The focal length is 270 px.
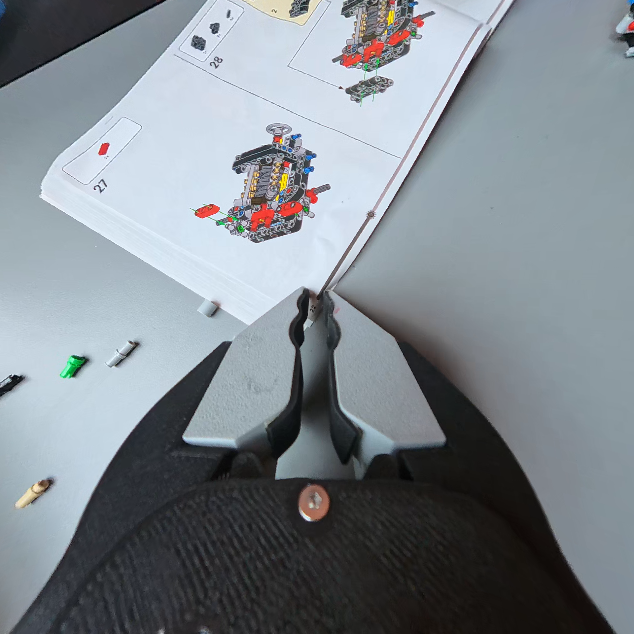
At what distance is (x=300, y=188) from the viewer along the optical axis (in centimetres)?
16.9

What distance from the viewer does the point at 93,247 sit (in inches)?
6.39

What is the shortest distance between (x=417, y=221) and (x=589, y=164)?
0.409 ft

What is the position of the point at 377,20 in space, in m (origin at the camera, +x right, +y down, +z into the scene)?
(0.043, -0.211, 0.189)

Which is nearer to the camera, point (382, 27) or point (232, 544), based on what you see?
point (232, 544)

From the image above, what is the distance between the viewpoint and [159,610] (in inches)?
1.51

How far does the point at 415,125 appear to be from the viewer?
0.573 ft

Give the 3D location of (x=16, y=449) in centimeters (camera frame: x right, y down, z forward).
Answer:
(-15.3, 6.7, 13.5)

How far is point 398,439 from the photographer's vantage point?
0.064m

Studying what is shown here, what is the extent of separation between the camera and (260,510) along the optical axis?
1.92 inches

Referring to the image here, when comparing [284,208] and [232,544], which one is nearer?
[232,544]

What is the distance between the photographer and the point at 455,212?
16.9 centimetres

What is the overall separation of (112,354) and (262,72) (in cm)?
21.1

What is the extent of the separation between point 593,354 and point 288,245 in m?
0.182

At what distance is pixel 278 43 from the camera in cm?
19.2

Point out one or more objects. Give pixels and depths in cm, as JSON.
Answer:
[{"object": "light grey pin", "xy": [122, 353], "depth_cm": 14.3}, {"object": "tan pin", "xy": [32, 494], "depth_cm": 12.7}, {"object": "instruction booklet", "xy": [212, 144], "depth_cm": 17.7}]

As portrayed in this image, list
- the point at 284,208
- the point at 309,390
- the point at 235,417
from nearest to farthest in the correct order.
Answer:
the point at 235,417
the point at 309,390
the point at 284,208

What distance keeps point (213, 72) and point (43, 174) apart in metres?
0.134
